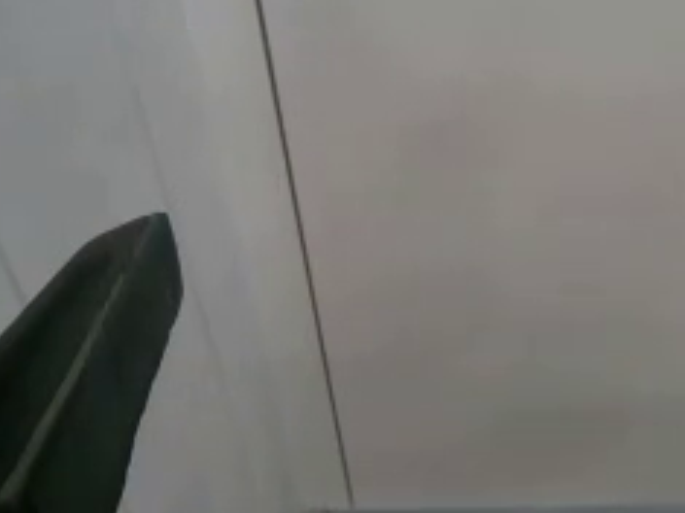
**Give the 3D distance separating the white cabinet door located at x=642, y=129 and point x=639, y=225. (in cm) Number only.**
6.8

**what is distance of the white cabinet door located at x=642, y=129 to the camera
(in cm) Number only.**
47.5

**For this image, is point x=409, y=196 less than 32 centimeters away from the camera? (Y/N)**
N.

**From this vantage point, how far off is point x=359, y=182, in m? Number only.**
0.525

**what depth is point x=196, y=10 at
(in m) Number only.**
0.472

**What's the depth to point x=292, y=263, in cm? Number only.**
58.0

